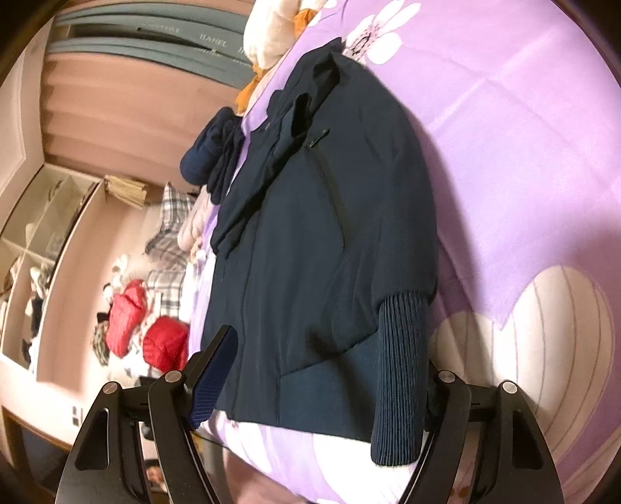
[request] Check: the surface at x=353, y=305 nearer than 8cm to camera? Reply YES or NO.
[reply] NO
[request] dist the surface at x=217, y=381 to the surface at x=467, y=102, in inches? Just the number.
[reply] 7.3
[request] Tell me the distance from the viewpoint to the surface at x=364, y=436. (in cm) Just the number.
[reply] 9.6
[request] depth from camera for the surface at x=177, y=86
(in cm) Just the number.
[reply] 98.7
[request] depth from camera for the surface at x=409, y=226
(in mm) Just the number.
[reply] 96
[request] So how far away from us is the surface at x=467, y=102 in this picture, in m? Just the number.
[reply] 0.087
